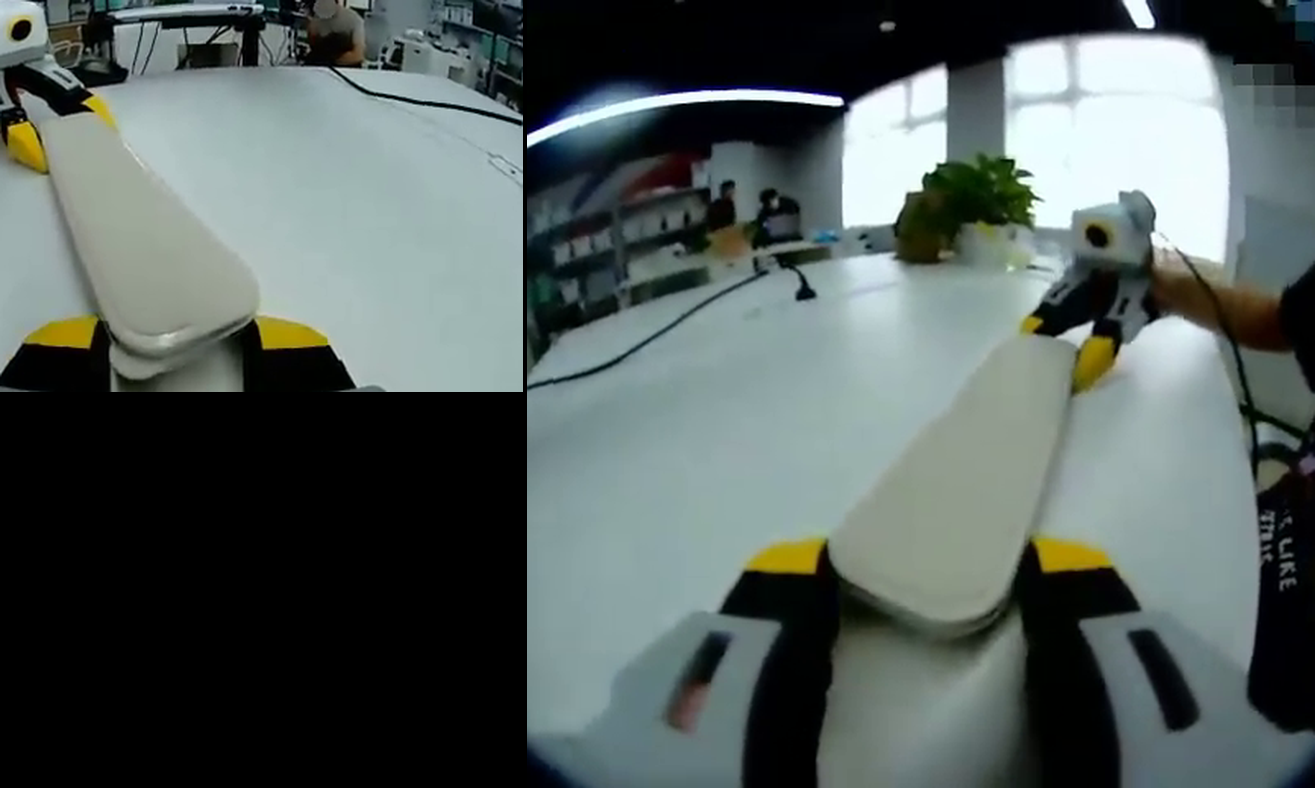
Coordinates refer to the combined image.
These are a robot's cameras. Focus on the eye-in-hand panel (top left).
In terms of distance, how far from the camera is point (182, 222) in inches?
5.48

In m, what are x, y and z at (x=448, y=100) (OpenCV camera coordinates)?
(0.415, -0.187, 0.584)

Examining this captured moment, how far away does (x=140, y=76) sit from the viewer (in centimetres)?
48.4

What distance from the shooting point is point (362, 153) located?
0.293 meters

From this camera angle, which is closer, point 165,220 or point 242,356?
point 242,356

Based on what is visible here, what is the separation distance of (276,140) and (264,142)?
1.6cm

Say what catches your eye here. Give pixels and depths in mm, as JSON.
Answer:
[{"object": "table", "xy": [379, 220], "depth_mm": 206}]

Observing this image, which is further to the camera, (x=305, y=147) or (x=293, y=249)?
(x=305, y=147)

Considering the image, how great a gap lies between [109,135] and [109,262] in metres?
0.132

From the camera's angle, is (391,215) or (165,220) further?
(391,215)

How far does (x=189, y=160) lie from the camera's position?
247 millimetres

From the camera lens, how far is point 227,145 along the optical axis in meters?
0.277

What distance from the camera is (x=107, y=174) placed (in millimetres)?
165

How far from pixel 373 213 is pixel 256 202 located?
0.267 feet

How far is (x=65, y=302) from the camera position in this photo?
0.394ft

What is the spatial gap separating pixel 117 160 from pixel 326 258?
5.38 inches

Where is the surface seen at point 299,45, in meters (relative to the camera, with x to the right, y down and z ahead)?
(0.301, -0.993, 1.994)

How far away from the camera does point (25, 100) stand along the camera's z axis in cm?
36.3
